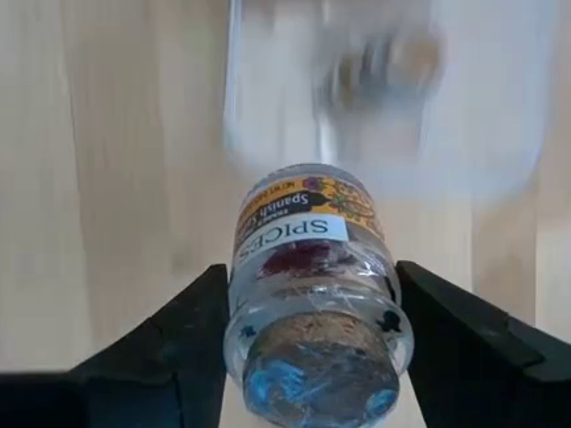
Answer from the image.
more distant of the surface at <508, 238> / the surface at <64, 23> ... The surface at <508, 238>
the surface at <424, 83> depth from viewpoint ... 26 cm
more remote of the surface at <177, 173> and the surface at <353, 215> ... The surface at <177, 173>
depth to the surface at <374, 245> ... 10 cm
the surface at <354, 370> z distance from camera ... 8 cm
